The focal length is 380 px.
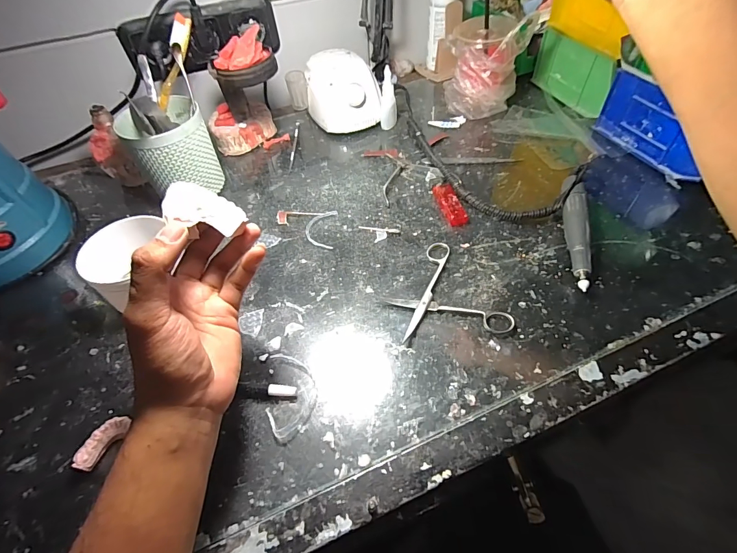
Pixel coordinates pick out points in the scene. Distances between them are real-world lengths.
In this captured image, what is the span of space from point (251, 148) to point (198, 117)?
0.447 feet

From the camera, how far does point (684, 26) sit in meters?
0.223

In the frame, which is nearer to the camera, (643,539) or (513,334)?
(513,334)

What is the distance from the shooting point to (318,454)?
0.306 meters

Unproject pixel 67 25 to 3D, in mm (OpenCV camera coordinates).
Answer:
(-405, -337, 507)

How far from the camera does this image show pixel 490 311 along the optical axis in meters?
0.380

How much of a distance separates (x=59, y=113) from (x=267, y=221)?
48.6cm

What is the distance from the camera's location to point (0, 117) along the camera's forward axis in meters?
0.563

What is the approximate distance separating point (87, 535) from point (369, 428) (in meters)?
0.191

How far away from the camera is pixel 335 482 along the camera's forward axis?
0.962 feet

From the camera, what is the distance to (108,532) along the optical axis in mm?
207

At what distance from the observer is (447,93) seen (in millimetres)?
621

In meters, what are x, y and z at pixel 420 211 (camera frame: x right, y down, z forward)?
(0.066, -0.083, 0.482)

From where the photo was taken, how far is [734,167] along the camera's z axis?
23.5 cm

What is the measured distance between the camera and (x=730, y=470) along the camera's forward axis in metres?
0.842

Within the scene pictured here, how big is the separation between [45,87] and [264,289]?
0.573 metres

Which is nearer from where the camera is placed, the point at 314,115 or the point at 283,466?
the point at 283,466

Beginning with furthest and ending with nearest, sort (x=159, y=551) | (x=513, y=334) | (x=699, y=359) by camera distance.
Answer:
(x=699, y=359)
(x=513, y=334)
(x=159, y=551)

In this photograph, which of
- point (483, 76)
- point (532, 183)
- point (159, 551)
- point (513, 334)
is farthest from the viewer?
point (483, 76)

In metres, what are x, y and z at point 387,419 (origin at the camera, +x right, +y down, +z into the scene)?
(0.016, 0.122, 0.321)

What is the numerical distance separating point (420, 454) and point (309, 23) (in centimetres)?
64.5

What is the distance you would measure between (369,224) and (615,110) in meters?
0.395
